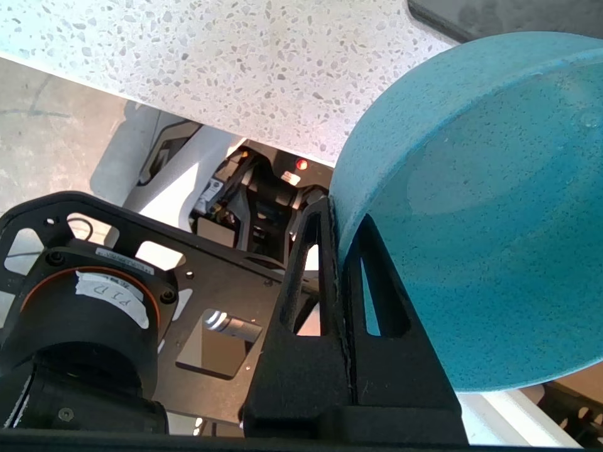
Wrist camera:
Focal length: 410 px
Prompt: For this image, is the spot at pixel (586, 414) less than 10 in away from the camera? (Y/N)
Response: N

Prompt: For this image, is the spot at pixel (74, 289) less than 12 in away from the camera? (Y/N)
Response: Y

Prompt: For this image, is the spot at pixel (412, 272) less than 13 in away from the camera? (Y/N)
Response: Y

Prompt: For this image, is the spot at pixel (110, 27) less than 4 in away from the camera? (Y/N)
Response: N

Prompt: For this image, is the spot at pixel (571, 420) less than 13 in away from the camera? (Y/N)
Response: N

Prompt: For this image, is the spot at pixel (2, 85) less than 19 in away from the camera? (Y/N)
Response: N

